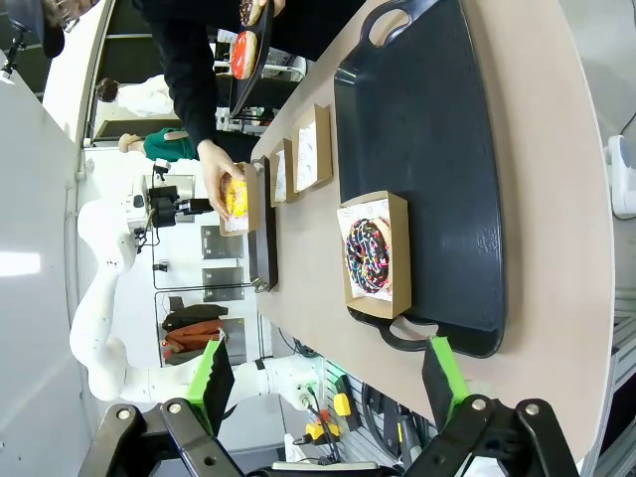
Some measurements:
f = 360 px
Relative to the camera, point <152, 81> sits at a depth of 214.8 cm.
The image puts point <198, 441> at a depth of 7.8 cm.
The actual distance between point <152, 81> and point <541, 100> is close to 255.4 cm.
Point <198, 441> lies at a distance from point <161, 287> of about 457.5 cm.
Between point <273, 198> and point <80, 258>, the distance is 408.4 cm.
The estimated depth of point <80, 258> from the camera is 382.1 cm.
